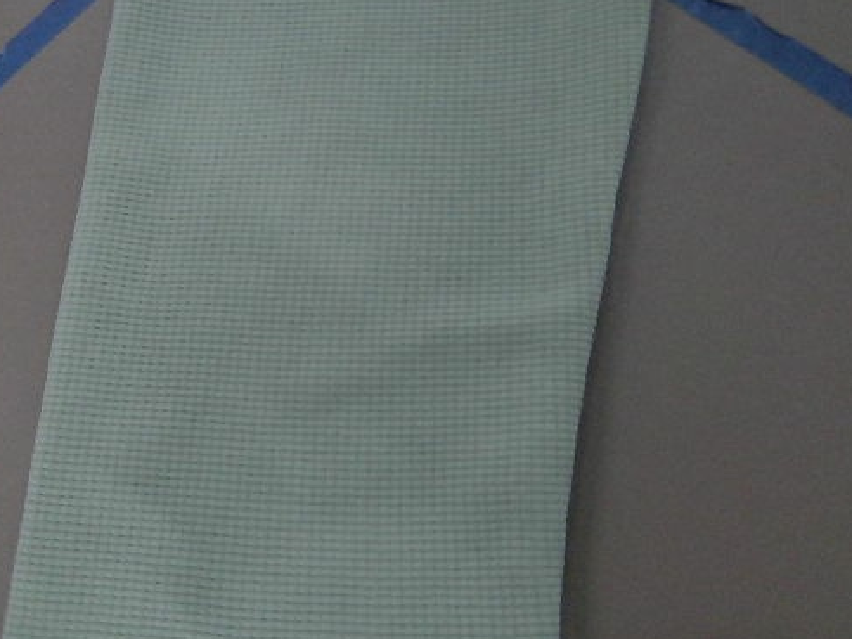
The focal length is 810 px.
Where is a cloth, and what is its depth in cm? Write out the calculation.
Position in the image: (298, 490)
Opposite edges: (69, 266), (591, 337)
Size in pixels = sqrt((591 - 69)**2 + (337 - 266)**2) = 527 px
Real size ~ 13.1 cm
Distance from the camera = focal length * real size / size in pixels = 810 * 13.1 / 527 = 20.1 cm
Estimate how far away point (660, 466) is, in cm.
17.8
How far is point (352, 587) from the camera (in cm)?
17.9
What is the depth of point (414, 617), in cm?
17.5
